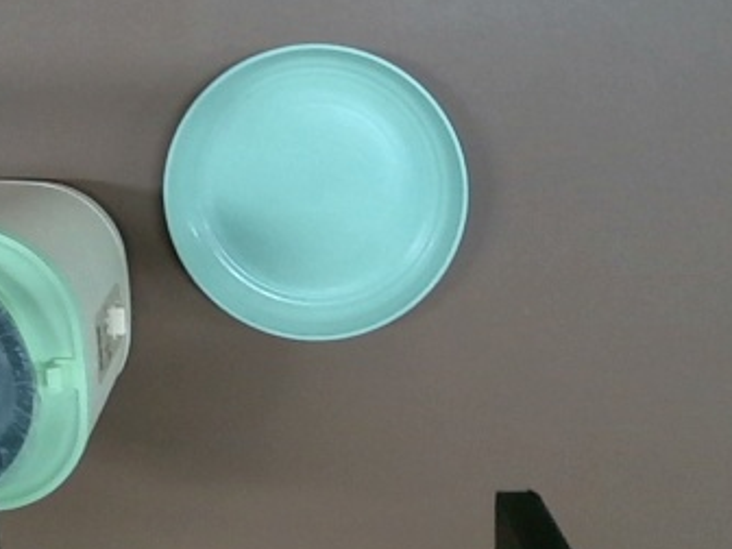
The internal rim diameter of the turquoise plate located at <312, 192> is 186 mm.
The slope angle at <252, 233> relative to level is 2 degrees.
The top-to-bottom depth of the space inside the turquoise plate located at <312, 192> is 17 mm.
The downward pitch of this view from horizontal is 72 degrees.
